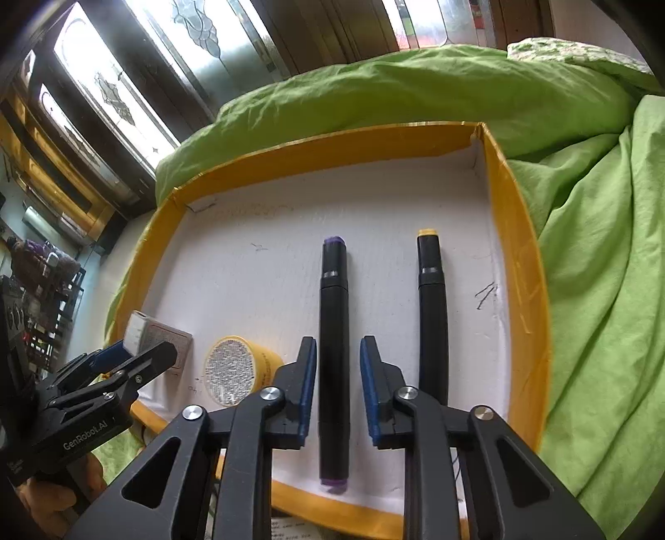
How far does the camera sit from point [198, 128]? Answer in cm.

~99.6 centimeters

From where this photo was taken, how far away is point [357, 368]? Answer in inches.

~5.2 inches

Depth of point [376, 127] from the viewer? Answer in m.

~0.156 meters

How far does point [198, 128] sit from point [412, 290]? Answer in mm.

~1374 millimeters

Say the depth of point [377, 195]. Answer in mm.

~175 millimeters

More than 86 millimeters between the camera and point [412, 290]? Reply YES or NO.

YES

